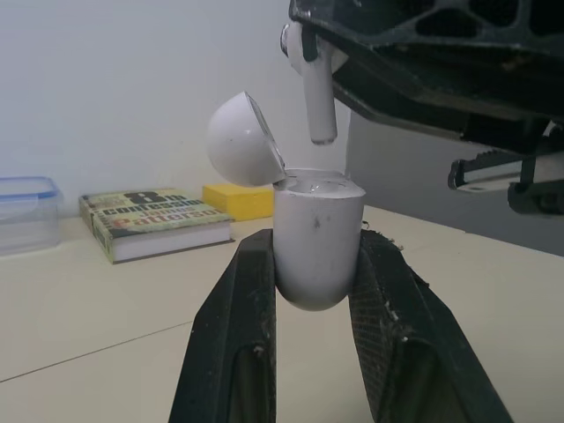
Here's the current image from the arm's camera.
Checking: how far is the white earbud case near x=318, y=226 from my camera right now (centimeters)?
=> Roughly 7.4 centimeters
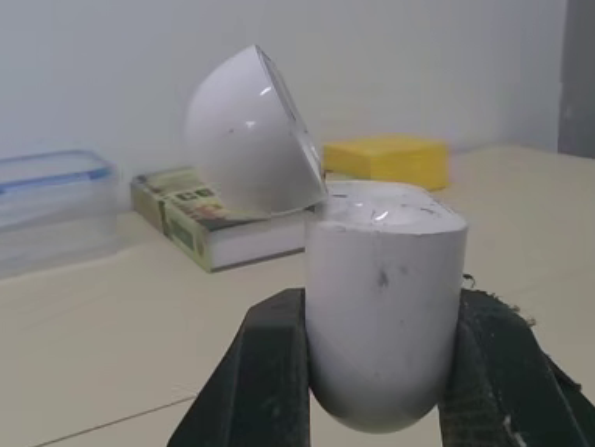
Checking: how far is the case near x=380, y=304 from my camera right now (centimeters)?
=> Roughly 7.4 centimeters
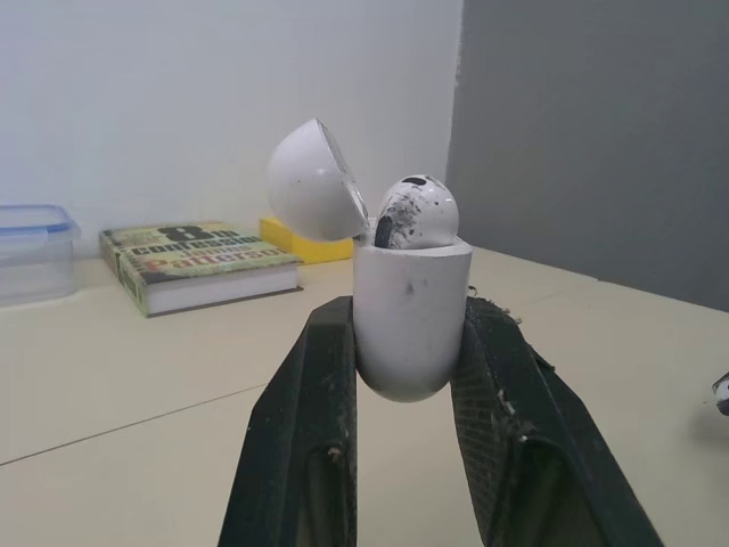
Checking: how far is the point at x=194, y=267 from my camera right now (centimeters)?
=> Roughly 46.8 centimeters
